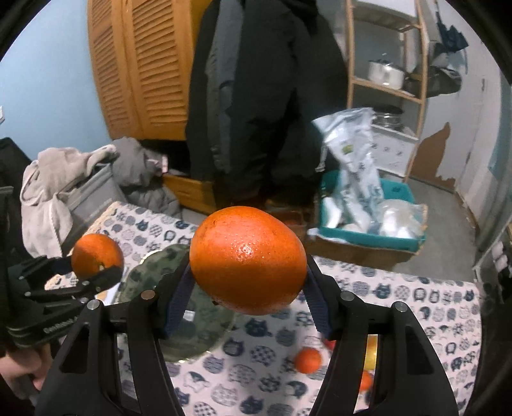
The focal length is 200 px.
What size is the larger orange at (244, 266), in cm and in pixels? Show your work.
True size: about 5.3 cm
Endpoints: (220, 304), (275, 218)
Apparent size = sqrt((275 - 220)^2 + (304 - 218)^2) = 102 px
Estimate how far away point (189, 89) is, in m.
0.548
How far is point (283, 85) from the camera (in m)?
0.445
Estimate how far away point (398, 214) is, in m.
0.451
